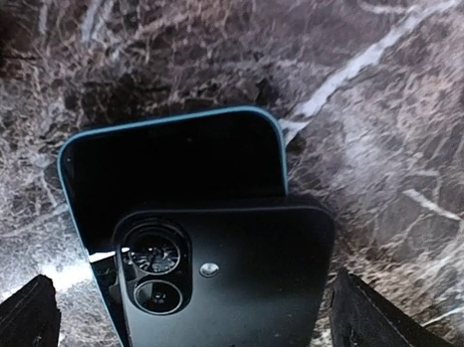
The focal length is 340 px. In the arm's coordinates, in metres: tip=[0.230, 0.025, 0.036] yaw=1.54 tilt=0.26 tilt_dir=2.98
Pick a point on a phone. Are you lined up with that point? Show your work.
Phone: at (224, 279)
Spot straight below the gripper: (194, 283)
Gap right in the picture ≈ 0.010 m
Gap up in the picture ≈ 0.000 m
Picture right, in the arm's axes = (cos(yaw), sin(yaw)) = (cos(1.54), sin(1.54)) = (0.031, 1.000)
Picture up, in the arm's axes = (-sin(yaw), cos(yaw)) = (-1.000, 0.031)
Move = gap right * picture right + gap up * picture up = 0.010 * (0.031, 1.000) + 0.000 * (-1.000, 0.031) = (0.000, 0.010) m
New position = tip + move = (0.230, 0.025) + (0.000, 0.010) = (0.230, 0.035) m
Distance to move = sqrt(0.000^2 + 0.010^2) = 0.010 m
Lined up (within 0.02 m)? 0.010 < 0.02, so yes
